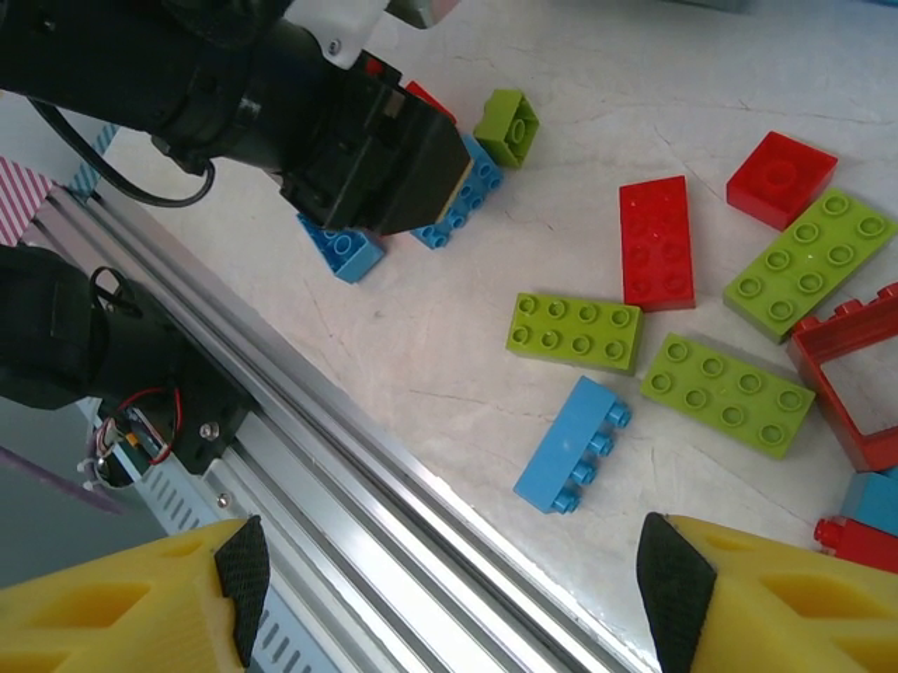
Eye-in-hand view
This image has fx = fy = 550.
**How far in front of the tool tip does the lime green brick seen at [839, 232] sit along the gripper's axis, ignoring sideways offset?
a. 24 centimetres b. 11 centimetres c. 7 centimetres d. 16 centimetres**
d

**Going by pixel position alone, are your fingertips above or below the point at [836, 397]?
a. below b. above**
a

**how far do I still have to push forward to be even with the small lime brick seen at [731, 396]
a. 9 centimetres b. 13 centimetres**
b

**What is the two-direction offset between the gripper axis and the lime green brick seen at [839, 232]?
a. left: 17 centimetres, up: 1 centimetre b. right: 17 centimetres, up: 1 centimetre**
b

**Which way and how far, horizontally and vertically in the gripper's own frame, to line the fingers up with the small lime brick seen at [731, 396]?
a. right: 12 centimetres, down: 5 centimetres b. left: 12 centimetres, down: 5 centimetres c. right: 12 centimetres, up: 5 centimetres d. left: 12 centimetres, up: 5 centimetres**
a

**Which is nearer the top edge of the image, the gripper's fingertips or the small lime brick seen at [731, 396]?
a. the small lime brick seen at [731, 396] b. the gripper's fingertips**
a

